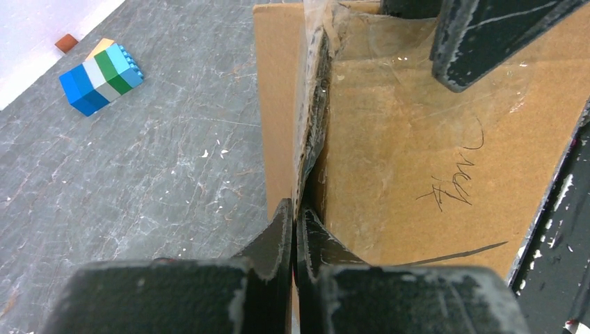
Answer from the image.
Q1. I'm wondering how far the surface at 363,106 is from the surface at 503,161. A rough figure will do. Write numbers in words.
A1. seven centimetres

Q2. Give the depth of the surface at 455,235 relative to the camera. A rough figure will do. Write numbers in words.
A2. thirteen centimetres

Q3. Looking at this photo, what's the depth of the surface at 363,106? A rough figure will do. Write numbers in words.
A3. ten centimetres

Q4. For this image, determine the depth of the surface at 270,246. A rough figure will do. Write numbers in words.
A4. nine centimetres

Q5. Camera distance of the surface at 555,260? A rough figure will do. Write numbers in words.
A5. twenty-eight centimetres

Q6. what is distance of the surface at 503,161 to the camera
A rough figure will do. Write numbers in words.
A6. twelve centimetres

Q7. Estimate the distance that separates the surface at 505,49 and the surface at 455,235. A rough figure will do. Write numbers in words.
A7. nine centimetres

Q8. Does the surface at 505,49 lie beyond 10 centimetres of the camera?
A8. no

